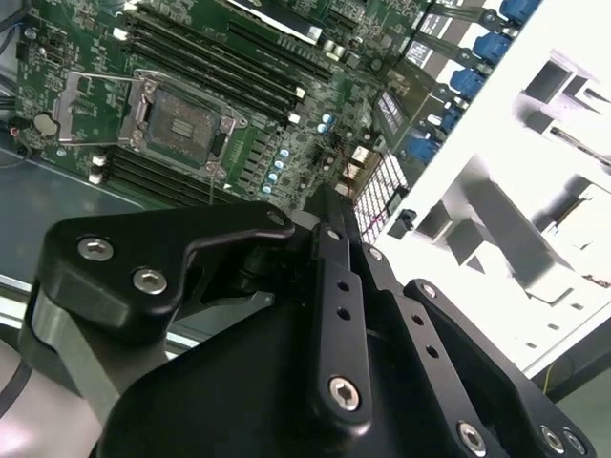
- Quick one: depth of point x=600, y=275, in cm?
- Roughly 43.6 cm.
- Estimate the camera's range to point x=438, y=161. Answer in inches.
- Looks like 7.5 in.
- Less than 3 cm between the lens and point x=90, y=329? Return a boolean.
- false
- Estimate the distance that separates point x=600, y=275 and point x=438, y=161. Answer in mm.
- My estimate is 381 mm.
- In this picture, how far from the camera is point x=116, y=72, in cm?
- I'd estimate 31.9 cm.
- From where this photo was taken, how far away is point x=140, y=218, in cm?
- Approximately 8.5 cm.
